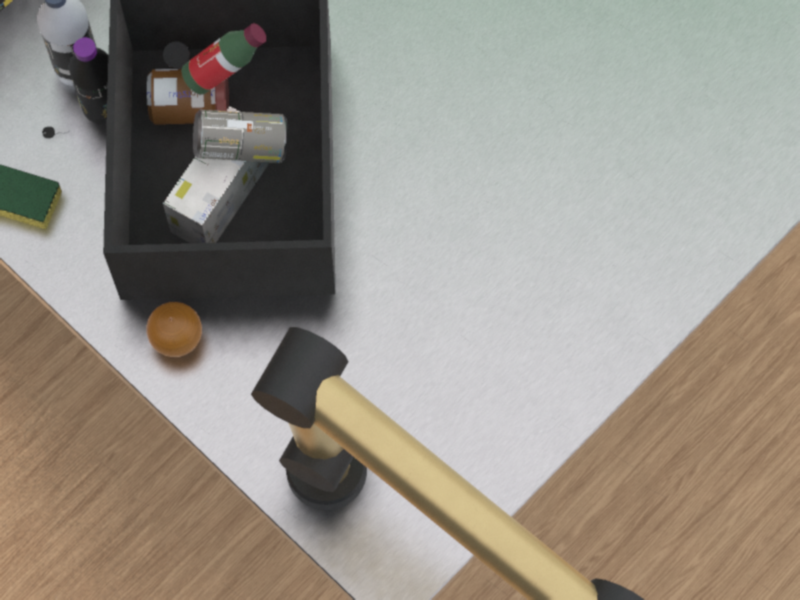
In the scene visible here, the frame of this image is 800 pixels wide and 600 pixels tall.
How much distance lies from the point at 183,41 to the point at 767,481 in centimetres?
133.0

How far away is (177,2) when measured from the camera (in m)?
2.76

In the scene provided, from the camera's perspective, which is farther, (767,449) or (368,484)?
(767,449)

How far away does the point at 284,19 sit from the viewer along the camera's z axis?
2815mm

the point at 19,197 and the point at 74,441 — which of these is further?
the point at 74,441

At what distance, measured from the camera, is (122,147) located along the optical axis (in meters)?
2.74

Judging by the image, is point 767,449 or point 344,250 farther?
point 767,449

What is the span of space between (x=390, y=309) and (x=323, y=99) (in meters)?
0.31

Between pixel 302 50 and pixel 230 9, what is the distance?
5.87 inches

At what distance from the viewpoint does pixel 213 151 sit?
2.66 metres

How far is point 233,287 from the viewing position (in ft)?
8.92

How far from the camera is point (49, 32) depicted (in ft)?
8.97

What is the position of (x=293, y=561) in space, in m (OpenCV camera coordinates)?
(-0.184, 0.453, 3.419)

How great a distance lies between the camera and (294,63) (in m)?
2.88

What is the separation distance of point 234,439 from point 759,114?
89.1 centimetres

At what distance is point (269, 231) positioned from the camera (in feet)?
9.14

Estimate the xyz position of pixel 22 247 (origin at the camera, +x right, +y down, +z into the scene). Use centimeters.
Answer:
(-53.1, -7.4, 277.9)
